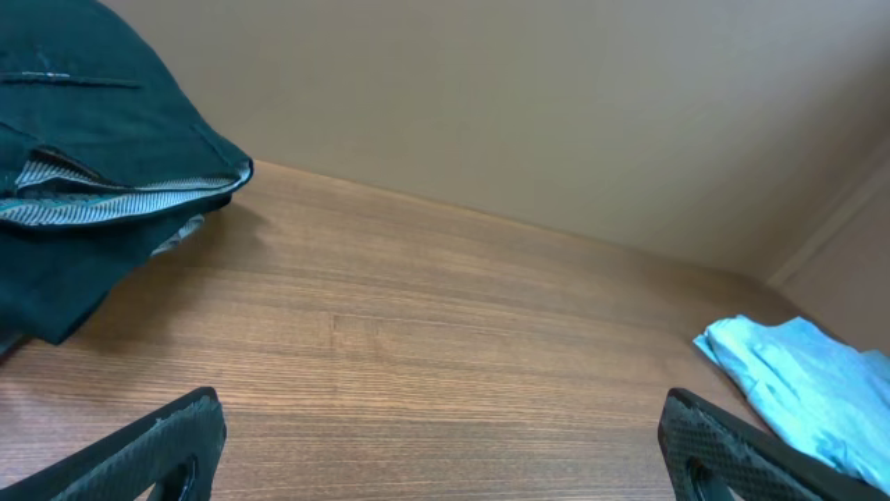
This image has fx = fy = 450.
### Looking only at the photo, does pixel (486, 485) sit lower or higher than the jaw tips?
lower

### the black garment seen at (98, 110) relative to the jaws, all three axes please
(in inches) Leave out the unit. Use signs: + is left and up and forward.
[+9.2, +1.0, +9.4]

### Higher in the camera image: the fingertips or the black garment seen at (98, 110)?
the black garment seen at (98, 110)

